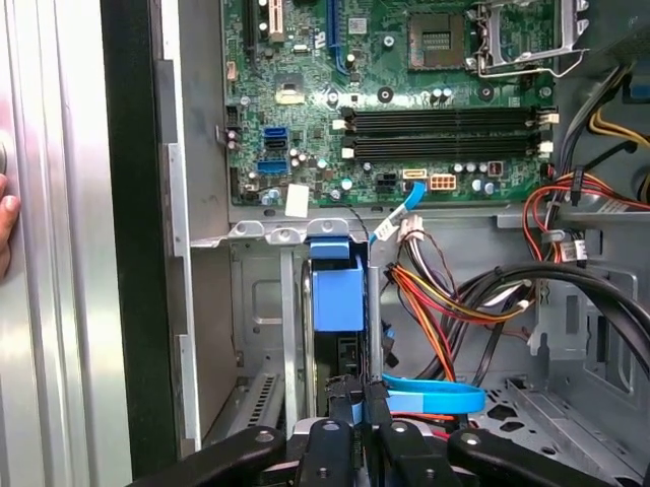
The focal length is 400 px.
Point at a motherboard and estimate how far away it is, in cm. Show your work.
Location: (358, 100)
Opposite edges: (226, 103), (553, 103)
Size in pixels = 553 - 226 = 327 px
Actual size ≈ 24.6 cm
Depth = focal length × actual size / size in pixels = 400 × 24.6 / 327 = 30.1 cm
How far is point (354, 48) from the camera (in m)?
0.301
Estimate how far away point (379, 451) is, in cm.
11.3
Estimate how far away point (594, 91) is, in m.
0.305
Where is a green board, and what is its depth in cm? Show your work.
Location: (367, 20)
Opposite edges: (228, 102), (551, 102)
Size in pixels = 551 - 228 = 323 px
Actual size ≈ 24.4 cm
Depth = focal length × actual size / size in pixels = 400 × 24.4 / 323 = 30.2 cm
